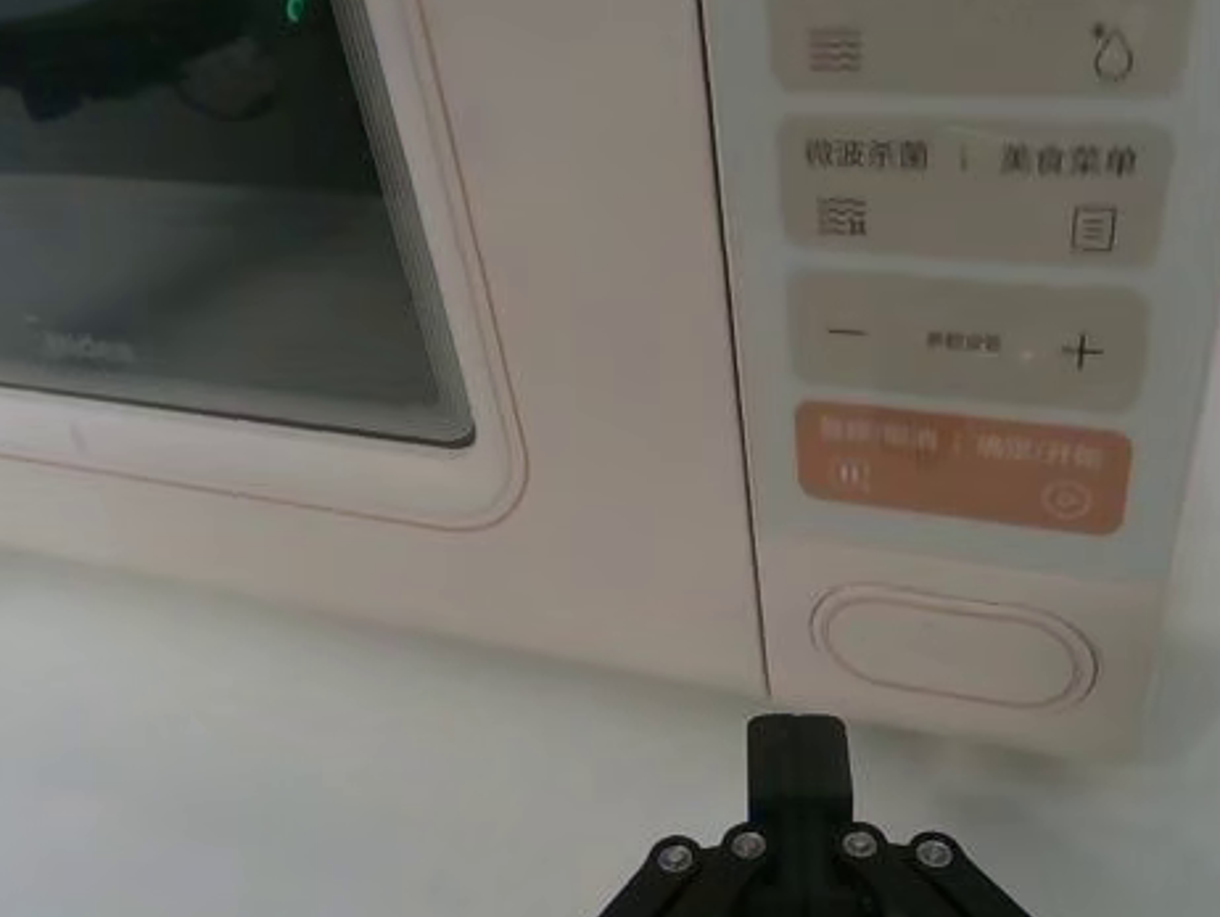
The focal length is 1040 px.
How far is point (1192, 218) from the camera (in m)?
0.152
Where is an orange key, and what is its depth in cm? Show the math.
Location: (962, 469)
Endpoints: (795, 449), (1126, 484)
Apparent span = sqrt((1126 - 795)**2 + (484 - 449)**2) = 333 px
Physical span ~ 5.9 cm
Depth = focal length * physical span / apparent span = 1040 * 5.9 / 333 = 18.4 cm
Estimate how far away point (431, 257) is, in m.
0.206
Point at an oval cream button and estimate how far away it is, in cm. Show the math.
Location: (951, 648)
Endpoints: (815, 627), (1097, 668)
Apparent span = sqrt((1097 - 815)**2 + (668 - 627)**2) = 285 px
Physical span ~ 5.7 cm
Depth = focal length * physical span / apparent span = 1040 * 5.7 / 285 = 20.8 cm
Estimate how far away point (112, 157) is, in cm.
22.4
